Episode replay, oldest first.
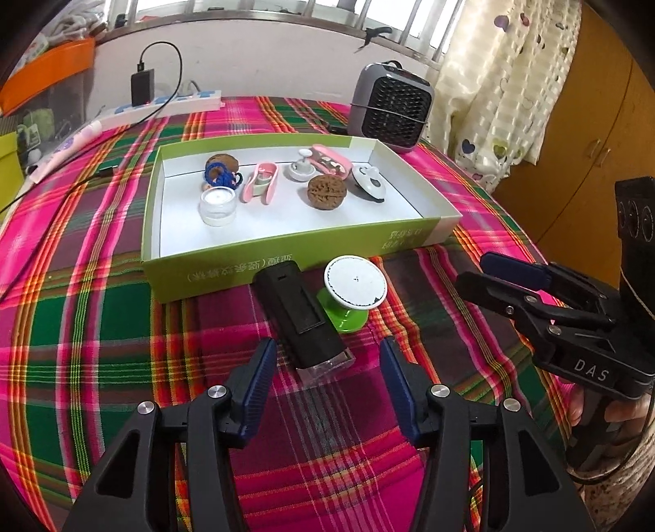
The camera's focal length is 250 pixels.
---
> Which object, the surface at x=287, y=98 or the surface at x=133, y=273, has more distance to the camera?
the surface at x=287, y=98
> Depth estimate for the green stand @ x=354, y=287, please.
around 125 mm
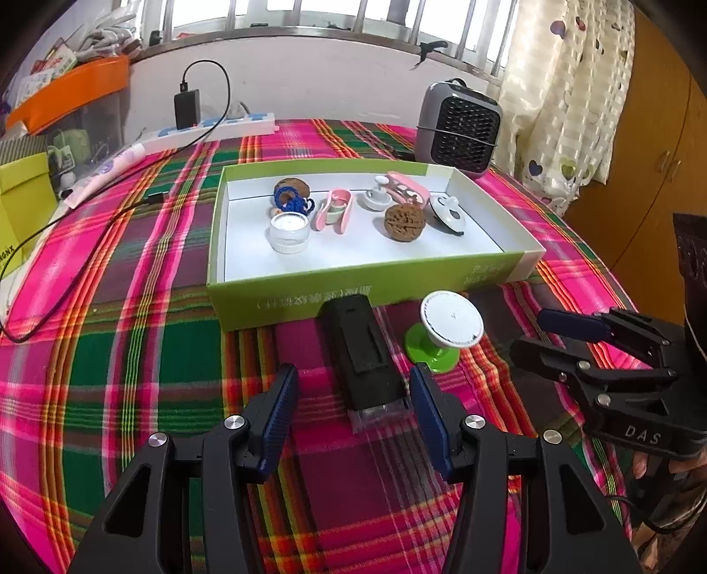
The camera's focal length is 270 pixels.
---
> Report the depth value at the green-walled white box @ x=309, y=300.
around 136 mm
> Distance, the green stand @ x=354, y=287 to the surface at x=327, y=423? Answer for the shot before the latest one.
around 70 mm
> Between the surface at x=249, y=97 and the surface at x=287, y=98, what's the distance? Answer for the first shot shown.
around 86 mm
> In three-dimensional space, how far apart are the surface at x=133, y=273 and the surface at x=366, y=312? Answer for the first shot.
around 153 mm
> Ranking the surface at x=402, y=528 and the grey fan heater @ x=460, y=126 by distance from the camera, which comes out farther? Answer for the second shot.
the grey fan heater @ x=460, y=126
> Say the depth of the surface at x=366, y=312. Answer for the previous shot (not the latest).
around 150 mm
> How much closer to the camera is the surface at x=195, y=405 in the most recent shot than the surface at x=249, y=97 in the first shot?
312 mm
